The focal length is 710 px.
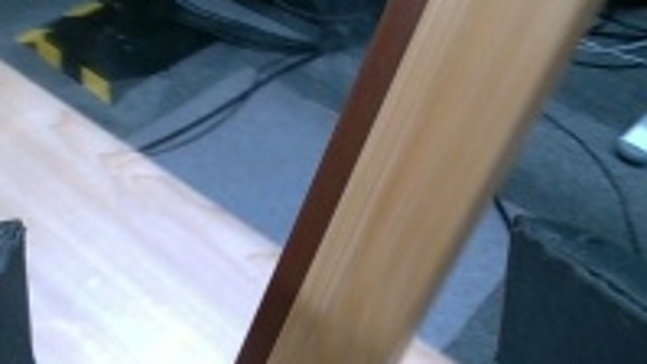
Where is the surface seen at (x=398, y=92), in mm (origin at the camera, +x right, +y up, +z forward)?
(10, 13, 105)

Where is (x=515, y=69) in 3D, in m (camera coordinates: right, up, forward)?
(0.024, 0.014, 0.098)

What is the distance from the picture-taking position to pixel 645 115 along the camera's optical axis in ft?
5.306

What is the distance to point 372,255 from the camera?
11.1cm

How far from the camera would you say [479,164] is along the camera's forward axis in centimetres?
10.2

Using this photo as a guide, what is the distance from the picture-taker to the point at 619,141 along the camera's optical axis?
5.099 ft

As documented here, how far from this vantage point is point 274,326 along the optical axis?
12.2cm

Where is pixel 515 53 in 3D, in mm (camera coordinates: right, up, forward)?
(24, 16, 97)

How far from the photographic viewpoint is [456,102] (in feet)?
0.334

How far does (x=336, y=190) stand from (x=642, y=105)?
1.718 m

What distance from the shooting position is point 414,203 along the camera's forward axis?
10.7 cm

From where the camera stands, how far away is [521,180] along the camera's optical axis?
1.462m

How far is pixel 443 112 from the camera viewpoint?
103mm
